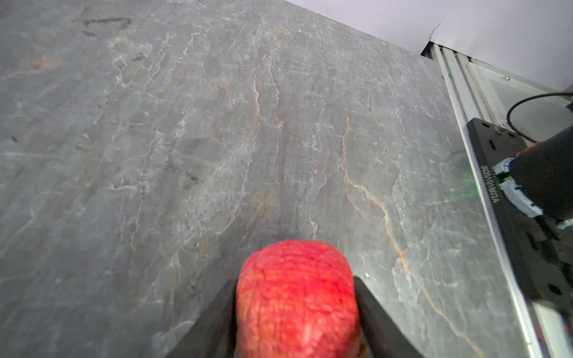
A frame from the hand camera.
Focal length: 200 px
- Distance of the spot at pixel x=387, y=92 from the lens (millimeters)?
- 257 millimeters
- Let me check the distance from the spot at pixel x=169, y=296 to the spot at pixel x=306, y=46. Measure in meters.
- 0.294 meters
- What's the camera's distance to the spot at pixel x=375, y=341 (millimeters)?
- 66 millimeters
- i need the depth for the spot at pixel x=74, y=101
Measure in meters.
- 0.154 meters
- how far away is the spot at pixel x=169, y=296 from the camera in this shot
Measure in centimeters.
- 10.5 centimeters
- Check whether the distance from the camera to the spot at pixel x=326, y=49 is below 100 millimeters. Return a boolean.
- false
